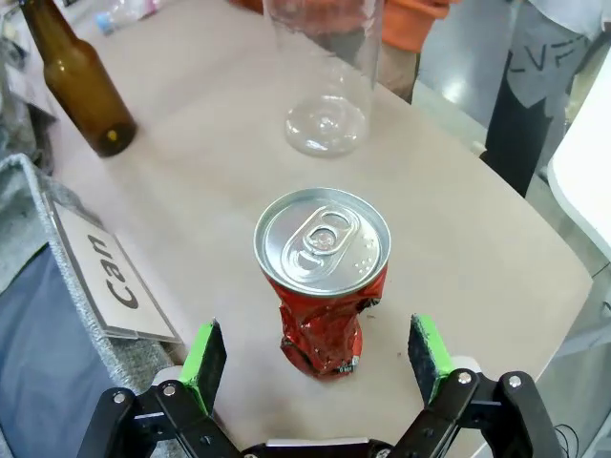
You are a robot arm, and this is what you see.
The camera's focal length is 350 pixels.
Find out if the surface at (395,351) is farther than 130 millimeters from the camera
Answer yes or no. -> yes
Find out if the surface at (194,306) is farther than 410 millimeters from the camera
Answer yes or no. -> no
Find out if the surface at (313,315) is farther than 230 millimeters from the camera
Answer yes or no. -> no
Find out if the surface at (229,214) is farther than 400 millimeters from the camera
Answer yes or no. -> no
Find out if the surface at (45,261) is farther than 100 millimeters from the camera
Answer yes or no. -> yes
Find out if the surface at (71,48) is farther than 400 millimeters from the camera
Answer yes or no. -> no
